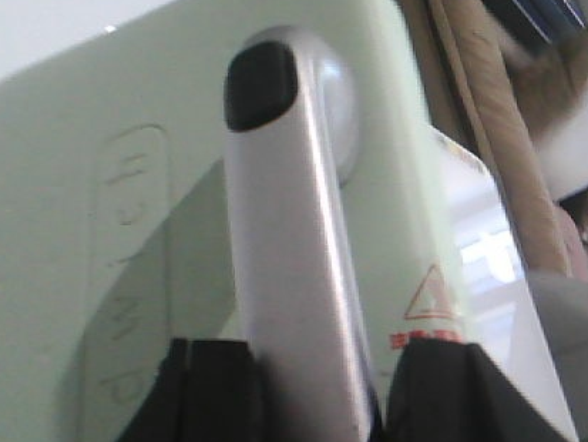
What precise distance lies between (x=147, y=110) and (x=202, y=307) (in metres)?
0.064

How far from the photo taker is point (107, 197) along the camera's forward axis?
7.97 inches

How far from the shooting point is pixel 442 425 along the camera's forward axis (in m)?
0.093

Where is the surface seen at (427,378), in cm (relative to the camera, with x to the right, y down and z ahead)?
(2.0, 2.3, 10.2)

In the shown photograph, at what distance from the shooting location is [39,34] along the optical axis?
1.413 ft

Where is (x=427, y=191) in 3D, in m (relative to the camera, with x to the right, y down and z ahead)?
(0.030, -0.007, 0.155)

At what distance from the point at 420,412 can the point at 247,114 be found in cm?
6.4

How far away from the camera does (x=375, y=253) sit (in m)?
0.148

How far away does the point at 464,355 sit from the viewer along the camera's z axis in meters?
0.108

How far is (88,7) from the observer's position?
477 millimetres

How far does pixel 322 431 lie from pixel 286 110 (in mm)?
57

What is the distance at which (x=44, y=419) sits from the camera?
0.189m

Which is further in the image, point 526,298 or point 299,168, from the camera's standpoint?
point 526,298

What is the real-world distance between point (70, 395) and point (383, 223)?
98mm

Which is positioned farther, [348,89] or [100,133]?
[100,133]

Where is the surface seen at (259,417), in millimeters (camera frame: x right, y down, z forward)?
(-5, 27, 98)

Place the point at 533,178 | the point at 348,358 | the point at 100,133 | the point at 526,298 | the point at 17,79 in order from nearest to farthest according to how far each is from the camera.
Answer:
1. the point at 348,358
2. the point at 100,133
3. the point at 17,79
4. the point at 526,298
5. the point at 533,178

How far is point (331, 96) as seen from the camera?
14.4cm

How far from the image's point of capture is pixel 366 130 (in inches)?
6.31

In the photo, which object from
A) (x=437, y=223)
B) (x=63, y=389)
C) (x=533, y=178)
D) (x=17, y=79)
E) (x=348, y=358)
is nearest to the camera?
(x=348, y=358)

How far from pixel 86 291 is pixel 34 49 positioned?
275 mm

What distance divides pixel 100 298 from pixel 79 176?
4.0 cm
